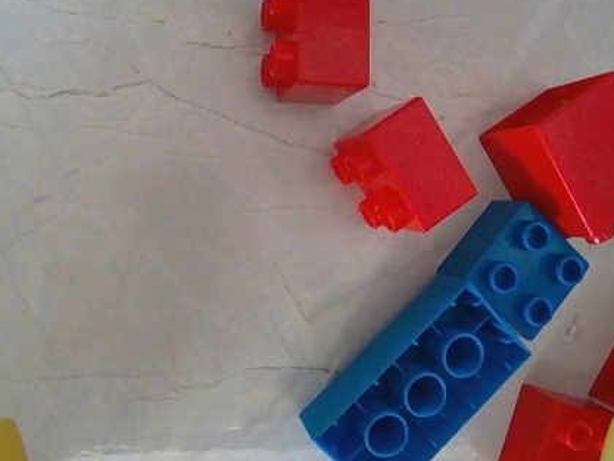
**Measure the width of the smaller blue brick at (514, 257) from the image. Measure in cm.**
about 3.5 centimeters

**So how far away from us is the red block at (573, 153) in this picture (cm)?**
about 16.3 centimeters

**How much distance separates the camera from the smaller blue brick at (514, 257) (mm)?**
about 175 millimeters

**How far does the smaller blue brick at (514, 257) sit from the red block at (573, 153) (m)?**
about 0.034 meters

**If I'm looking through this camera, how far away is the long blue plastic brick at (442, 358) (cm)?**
about 16.6 centimeters

